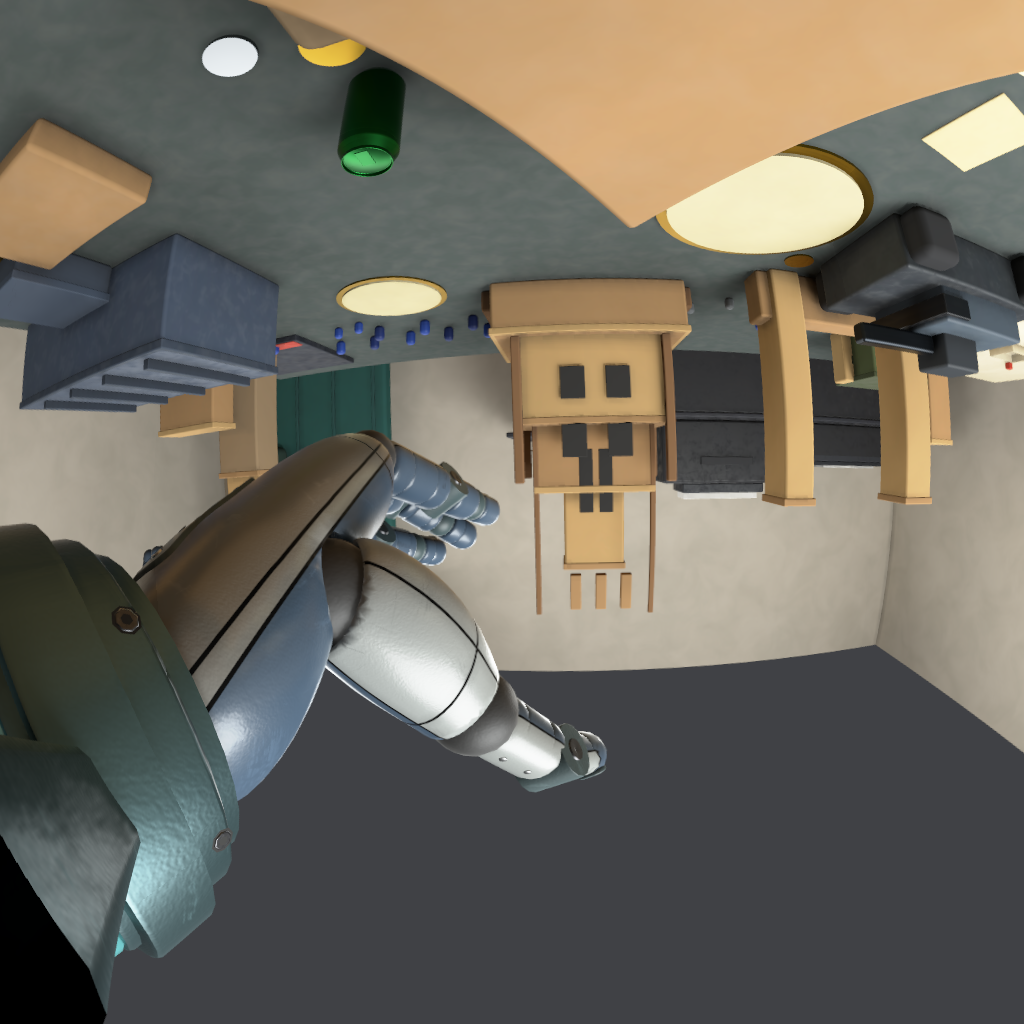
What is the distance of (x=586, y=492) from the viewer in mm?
1130

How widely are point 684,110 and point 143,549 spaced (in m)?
3.827

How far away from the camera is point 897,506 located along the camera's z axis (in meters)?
3.127

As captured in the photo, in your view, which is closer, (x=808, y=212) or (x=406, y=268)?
(x=808, y=212)

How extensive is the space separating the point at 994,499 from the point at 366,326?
3.907 meters

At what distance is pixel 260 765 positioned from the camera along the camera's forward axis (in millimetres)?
54

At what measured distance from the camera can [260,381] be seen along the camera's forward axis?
4.093 feet

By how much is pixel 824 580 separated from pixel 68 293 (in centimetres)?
470.0

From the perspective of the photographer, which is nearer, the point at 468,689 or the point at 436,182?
the point at 468,689

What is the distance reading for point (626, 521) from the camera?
3.519 metres

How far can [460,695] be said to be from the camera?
0.288ft

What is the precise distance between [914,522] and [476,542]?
386.7cm

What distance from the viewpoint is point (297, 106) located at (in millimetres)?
339

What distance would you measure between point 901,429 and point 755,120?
1.055 meters

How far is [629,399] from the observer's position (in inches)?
41.08

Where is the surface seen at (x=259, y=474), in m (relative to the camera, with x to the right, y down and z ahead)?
(-0.780, -0.116, 1.261)

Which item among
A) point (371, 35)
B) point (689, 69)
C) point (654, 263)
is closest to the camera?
point (371, 35)

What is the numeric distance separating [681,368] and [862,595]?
2974 millimetres

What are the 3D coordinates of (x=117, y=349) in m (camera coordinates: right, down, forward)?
(-0.712, -0.293, 0.568)

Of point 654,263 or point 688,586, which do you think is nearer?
point 654,263

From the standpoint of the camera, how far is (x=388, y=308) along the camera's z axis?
1.129 meters

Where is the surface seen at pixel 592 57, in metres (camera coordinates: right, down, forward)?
(0.042, -0.237, 0.151)

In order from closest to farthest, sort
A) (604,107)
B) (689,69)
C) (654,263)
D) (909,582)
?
(689,69)
(604,107)
(654,263)
(909,582)
